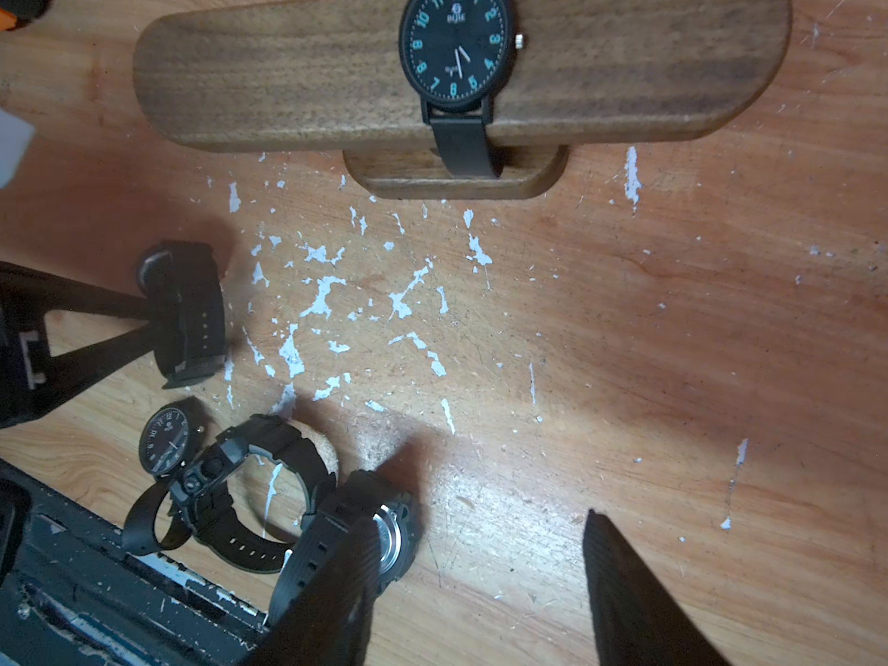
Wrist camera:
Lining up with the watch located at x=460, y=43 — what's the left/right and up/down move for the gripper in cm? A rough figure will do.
1 cm left and 11 cm up
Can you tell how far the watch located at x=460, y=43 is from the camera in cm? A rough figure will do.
12 cm
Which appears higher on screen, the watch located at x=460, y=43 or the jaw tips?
the watch located at x=460, y=43
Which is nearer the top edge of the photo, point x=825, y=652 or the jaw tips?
the jaw tips
